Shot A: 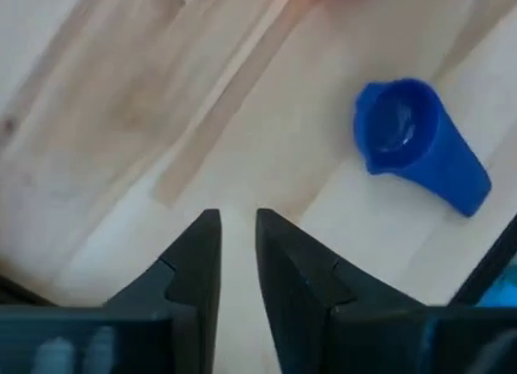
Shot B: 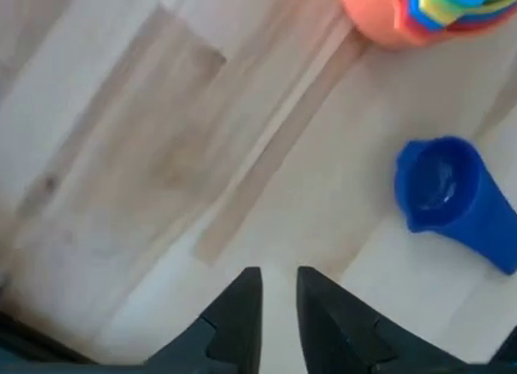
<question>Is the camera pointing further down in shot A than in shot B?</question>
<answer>Yes</answer>
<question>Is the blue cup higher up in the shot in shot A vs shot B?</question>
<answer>Yes</answer>
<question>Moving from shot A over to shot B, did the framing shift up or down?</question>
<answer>Up</answer>
